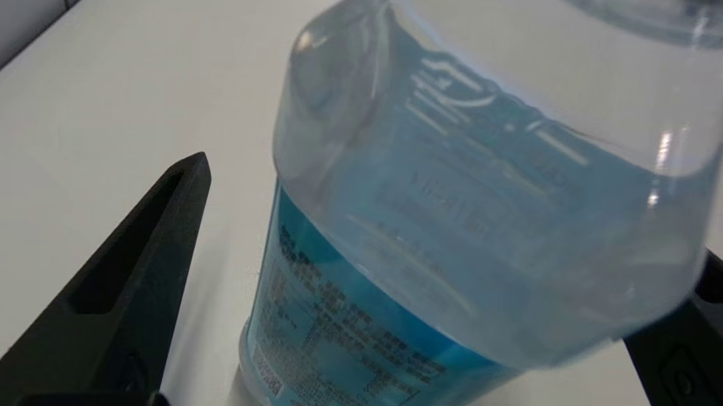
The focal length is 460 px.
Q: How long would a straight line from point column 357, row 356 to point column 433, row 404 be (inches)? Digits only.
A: 0.7
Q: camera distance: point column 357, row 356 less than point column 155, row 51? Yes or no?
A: Yes
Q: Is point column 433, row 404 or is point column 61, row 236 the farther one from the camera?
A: point column 61, row 236
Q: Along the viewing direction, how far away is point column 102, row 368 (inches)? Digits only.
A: 2.6
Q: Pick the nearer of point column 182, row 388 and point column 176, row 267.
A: point column 176, row 267
